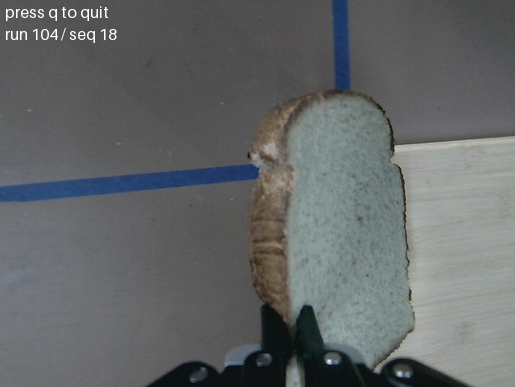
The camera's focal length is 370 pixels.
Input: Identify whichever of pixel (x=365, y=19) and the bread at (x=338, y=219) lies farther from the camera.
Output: It's pixel (x=365, y=19).
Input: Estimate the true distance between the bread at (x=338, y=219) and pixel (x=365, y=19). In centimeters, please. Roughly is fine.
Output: Roughly 14 cm in a straight line.
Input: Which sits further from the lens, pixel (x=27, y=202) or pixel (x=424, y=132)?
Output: I'd go with pixel (x=424, y=132).
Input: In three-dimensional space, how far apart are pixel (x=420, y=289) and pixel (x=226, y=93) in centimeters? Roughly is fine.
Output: 19 cm or so.
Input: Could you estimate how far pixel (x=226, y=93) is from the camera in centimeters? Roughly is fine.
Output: Pixel (x=226, y=93) sits about 22 cm away.
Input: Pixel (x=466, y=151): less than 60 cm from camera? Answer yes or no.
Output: Yes.
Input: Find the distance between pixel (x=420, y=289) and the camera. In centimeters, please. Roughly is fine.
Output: Somewhere near 26 cm.
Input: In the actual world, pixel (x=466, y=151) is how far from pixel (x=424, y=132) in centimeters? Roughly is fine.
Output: They're about 3 cm apart.
